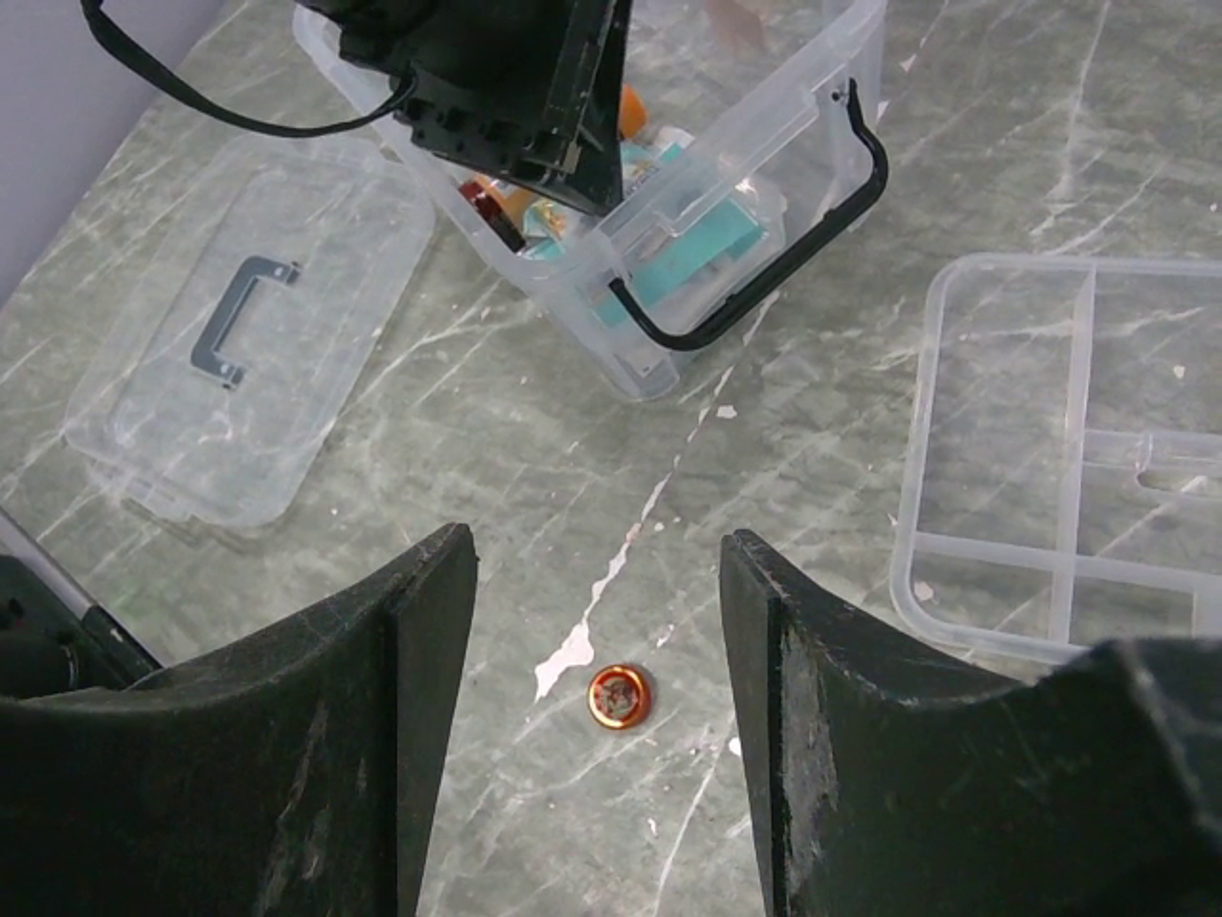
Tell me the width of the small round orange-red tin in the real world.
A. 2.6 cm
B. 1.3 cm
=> A
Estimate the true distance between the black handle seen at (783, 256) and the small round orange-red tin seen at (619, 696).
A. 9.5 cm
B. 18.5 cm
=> B
